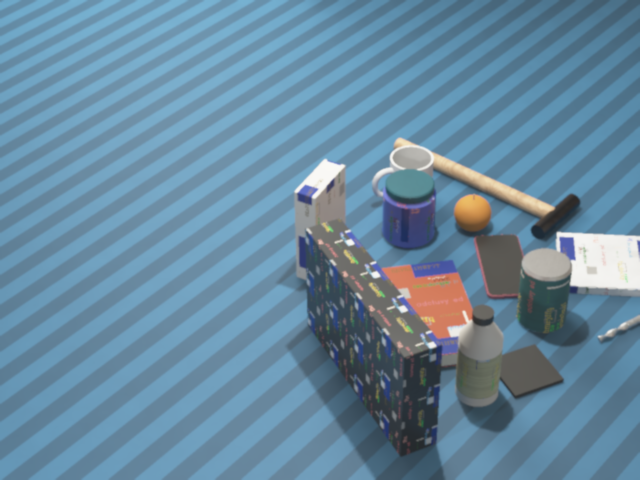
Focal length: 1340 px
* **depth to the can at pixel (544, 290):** 1.95 meters.
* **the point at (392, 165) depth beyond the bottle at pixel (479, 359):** 0.38 meters.
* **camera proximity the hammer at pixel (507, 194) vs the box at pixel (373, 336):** The box.
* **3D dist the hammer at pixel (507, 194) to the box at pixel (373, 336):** 0.56 meters.
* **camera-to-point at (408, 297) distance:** 2.04 meters.
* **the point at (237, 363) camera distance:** 1.97 meters.
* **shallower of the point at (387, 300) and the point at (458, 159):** The point at (387, 300).
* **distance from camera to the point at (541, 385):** 1.92 meters.
